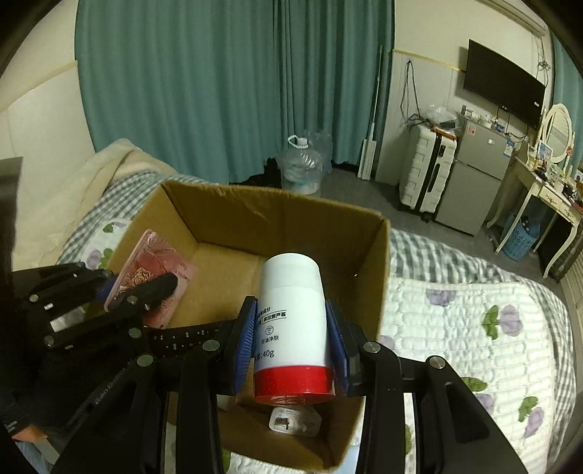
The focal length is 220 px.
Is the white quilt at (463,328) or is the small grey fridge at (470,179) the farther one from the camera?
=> the small grey fridge
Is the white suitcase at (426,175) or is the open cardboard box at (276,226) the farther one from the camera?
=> the white suitcase
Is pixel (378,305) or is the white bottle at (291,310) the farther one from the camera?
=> pixel (378,305)
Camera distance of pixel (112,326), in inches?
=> ~3.3in
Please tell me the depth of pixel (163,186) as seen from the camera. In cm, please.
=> ~19.5cm
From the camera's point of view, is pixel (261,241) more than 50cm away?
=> no
